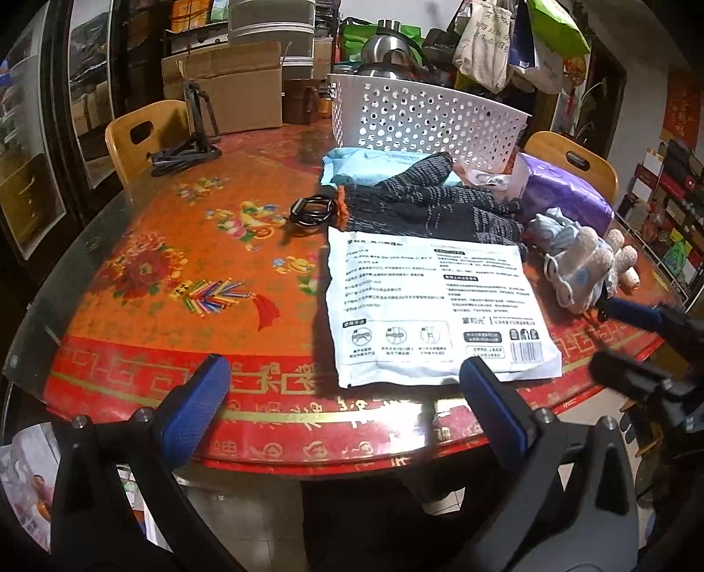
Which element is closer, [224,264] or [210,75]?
[224,264]

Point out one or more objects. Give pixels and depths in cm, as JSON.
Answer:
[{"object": "white pouch", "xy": [435, 308], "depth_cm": 14.6}, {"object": "table", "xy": [185, 263], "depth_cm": 19.4}]

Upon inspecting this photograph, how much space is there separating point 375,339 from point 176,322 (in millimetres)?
128

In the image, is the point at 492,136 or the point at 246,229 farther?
the point at 492,136

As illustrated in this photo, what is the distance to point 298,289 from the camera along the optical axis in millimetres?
182

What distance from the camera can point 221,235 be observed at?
0.729 ft

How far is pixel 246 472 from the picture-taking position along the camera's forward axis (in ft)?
0.342

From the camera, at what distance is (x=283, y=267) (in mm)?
197

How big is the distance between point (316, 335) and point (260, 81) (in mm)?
545

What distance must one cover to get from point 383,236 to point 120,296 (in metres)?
0.212

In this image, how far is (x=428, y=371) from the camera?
12.2cm

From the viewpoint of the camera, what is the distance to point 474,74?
74.3 centimetres

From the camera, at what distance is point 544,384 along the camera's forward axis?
0.128 m

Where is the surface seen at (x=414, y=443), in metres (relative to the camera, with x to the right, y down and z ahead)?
(0.035, 0.080, 0.114)

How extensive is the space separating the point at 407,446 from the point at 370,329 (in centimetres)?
6.4

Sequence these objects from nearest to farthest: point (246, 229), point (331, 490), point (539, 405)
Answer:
point (539, 405) → point (246, 229) → point (331, 490)

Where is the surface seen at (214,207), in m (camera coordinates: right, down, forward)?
(-0.139, -0.079, 0.259)

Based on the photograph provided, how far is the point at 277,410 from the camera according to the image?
0.122 metres
